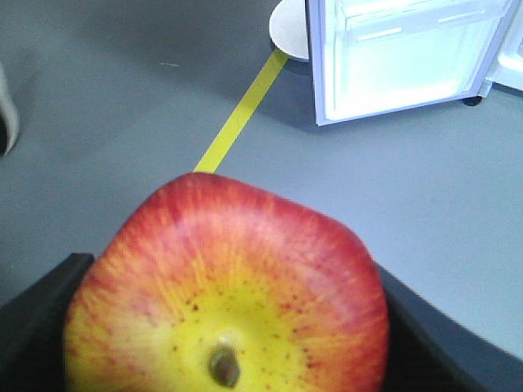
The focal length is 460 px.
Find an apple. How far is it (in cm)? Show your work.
Location: (231, 299)
Edge pixels: (76, 292), (383, 292)
Size in the image = 383 - 76 = 307 px
Real size ≈ 6.2 cm
Distance = focal length * real size / size in the image = 460 * 6.2 / 307 = 9.3 cm
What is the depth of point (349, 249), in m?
0.097
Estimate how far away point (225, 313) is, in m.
0.089
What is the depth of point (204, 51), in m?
1.437
